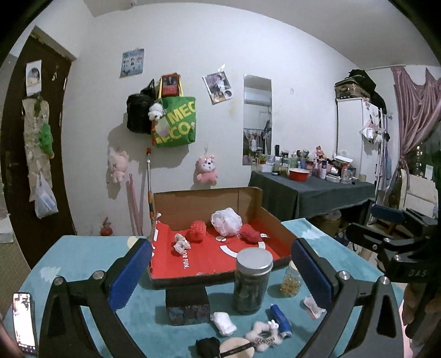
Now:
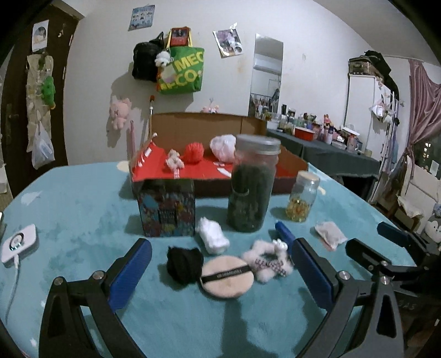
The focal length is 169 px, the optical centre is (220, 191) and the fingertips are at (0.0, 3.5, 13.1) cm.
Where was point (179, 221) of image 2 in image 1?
[198, 316]
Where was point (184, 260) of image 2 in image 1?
[209, 348]
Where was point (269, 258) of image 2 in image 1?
[265, 335]
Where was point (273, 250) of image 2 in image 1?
[268, 329]
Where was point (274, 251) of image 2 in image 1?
[269, 330]
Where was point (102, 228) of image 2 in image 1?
[135, 320]
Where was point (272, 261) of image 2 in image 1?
[267, 338]
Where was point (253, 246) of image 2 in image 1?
[253, 327]
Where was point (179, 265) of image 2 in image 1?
[205, 352]
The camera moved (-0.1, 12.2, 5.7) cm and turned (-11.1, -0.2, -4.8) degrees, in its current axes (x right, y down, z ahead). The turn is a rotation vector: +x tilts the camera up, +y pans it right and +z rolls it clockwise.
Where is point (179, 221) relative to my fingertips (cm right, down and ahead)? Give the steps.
Same point in image 1: (198, 316)
Lens distortion: too large to triangulate
Depth by eye: about 20.0 cm
Right of the camera: about -5.1 cm
Down from the camera: about 3.7 cm
Offset = (right, down, depth) - fingertips = (-5.1, 3.7, 20.0) - (0.0, 3.5, 13.1) = (-5.1, 0.2, 6.9) cm
Between the fingers? no
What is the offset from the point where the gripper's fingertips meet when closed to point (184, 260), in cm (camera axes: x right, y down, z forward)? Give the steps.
Same point in image 1: (209, 348)
Lens distortion: too large to triangulate
Depth by eye: about 14.0 cm
Right of the camera: about -3.2 cm
Down from the camera: about 6.2 cm
Offset = (right, down, depth) - fingertips = (-3.2, 6.2, 14.0) - (0.0, 3.5, 13.1) = (-3.2, 2.7, 0.9) cm
Between the fingers? no
